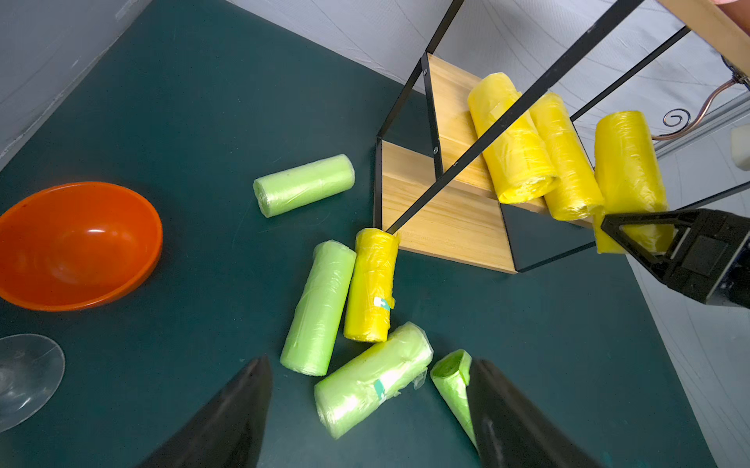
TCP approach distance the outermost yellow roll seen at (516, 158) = 7.4 inches
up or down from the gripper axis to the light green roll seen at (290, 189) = down
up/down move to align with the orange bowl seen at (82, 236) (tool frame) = 1.4 inches down
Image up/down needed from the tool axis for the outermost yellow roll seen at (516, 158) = up
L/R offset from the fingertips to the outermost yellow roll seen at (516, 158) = 5.4 inches right
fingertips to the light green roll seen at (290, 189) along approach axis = 10.4 inches
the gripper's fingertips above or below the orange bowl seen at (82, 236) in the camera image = below
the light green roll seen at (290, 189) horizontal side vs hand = left
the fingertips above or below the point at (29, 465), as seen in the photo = above
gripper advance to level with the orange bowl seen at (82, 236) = 6.3 inches
